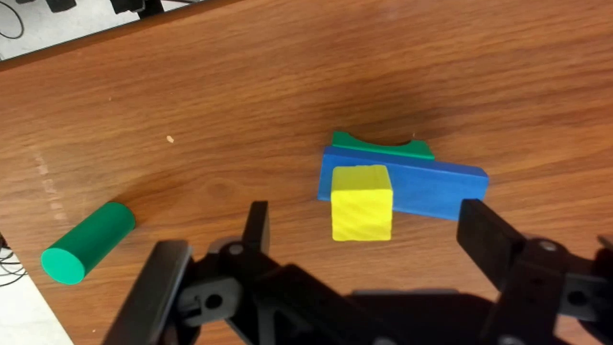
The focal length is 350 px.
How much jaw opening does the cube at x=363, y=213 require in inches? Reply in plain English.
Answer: Roughly 1.1 inches.
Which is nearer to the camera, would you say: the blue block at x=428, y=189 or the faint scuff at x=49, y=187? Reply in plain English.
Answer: The closer one is the blue block.
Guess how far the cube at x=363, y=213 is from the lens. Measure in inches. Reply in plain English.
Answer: 6.4 inches from the camera.
